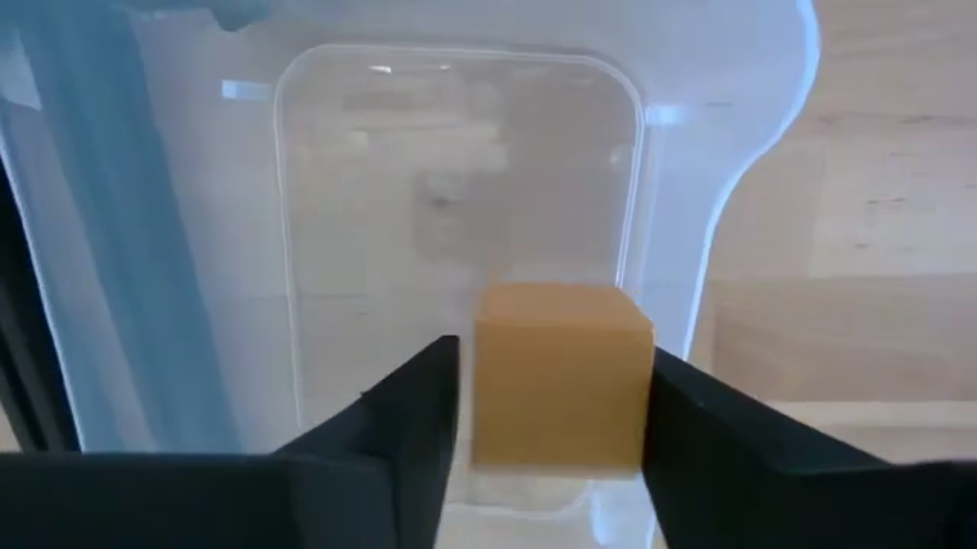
Q1. Give the straight-line distance between the orange block and the tool tip.
A1. approx. 2.3 cm

